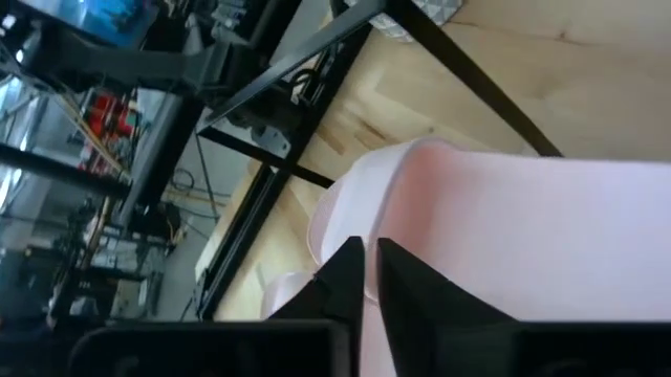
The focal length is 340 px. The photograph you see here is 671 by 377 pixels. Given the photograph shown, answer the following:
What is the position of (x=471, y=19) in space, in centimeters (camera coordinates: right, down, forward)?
(12.7, -16.5, 32.2)

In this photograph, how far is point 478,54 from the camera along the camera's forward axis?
11.90 inches

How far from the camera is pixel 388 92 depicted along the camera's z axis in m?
0.388

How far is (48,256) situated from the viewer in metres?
3.483

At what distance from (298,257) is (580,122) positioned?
1.056 feet

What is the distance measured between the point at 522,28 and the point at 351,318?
304mm

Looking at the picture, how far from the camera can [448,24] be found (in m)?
0.345

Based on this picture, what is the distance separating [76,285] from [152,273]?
72.9cm

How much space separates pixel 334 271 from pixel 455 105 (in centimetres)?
26.8

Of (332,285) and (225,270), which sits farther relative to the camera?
(225,270)

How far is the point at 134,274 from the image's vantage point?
3957 millimetres

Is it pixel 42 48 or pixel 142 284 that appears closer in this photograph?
pixel 42 48

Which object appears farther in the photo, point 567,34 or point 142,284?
point 142,284

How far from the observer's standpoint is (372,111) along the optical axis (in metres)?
0.401

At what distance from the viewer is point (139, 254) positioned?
4.019 metres

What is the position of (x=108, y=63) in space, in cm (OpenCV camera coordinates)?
(-30.4, -17.0, 44.3)

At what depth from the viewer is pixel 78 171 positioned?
0.736m

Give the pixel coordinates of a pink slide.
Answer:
[503,230]
